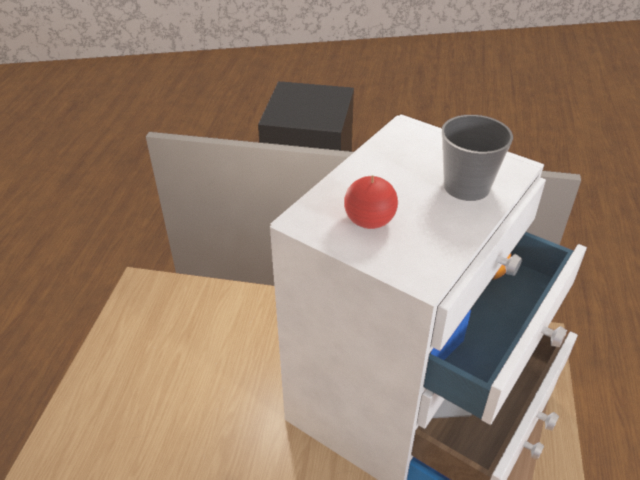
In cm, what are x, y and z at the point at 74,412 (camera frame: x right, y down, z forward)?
(-42.7, 30.0, 111.0)

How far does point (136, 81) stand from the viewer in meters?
3.309

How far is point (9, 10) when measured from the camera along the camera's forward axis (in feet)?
10.772

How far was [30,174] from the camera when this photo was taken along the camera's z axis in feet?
8.901

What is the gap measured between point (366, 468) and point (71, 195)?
2.001 metres

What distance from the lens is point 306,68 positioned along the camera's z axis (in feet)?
11.174

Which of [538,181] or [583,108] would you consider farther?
[583,108]

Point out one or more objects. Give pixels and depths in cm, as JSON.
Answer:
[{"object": "cup", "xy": [468, 166], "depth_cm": 79.1}]

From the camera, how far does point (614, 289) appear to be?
2.203m

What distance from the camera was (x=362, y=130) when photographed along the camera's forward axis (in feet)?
9.694

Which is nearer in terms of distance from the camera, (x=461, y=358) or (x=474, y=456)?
(x=461, y=358)

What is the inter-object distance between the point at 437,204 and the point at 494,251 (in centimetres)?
9.6

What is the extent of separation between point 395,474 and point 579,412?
108.9 centimetres

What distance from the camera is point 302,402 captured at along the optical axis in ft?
3.348

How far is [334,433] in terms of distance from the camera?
101.5 cm

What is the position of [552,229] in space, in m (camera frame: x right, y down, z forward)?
(0.506, -0.023, 1.388)

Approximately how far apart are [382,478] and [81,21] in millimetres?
3132

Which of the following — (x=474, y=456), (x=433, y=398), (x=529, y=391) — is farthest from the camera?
(x=529, y=391)
